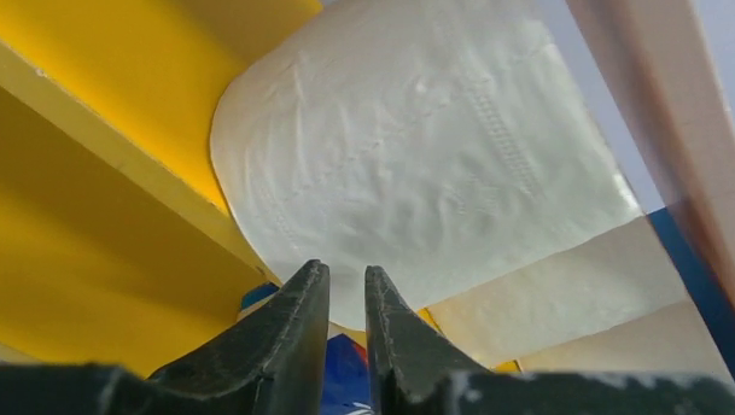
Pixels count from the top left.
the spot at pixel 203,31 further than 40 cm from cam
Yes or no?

No.

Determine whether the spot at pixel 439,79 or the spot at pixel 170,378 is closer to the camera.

The spot at pixel 170,378.

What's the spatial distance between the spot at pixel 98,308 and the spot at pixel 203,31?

Approx. 14.9 cm.

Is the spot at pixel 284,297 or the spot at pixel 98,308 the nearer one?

The spot at pixel 284,297.

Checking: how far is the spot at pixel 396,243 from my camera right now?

Approx. 15.1 cm.

